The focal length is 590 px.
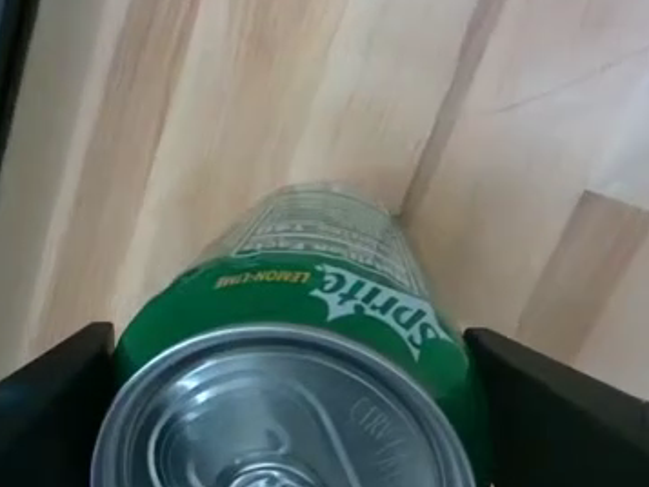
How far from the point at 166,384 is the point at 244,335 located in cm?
1.3

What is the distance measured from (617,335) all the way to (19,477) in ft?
0.614

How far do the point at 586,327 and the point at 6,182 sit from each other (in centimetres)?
20.0

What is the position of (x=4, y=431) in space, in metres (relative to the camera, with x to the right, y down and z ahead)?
(-0.036, 0.021, 0.061)

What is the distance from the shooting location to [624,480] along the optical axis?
2.82 inches

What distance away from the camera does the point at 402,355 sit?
0.254ft

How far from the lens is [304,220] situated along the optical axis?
0.385ft

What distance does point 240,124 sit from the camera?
18.9 centimetres

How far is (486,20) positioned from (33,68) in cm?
14.4

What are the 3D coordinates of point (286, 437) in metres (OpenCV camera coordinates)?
(-0.005, 0.025, 0.075)

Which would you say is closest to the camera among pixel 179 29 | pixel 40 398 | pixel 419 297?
pixel 40 398

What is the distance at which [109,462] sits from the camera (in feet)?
0.250

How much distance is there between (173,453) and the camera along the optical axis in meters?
0.076

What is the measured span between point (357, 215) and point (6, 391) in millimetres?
92

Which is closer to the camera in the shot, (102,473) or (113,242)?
(102,473)

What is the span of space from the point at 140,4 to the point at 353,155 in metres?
0.083

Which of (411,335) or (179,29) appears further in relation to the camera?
(179,29)

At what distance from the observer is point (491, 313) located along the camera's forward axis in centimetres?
20.0

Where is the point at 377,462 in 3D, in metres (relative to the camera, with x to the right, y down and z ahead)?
(0.006, 0.028, 0.076)

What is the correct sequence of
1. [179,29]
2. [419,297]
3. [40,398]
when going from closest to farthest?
[40,398] < [419,297] < [179,29]

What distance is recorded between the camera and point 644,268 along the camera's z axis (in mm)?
196

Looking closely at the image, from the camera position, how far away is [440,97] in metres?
0.186

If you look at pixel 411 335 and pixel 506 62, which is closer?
pixel 411 335
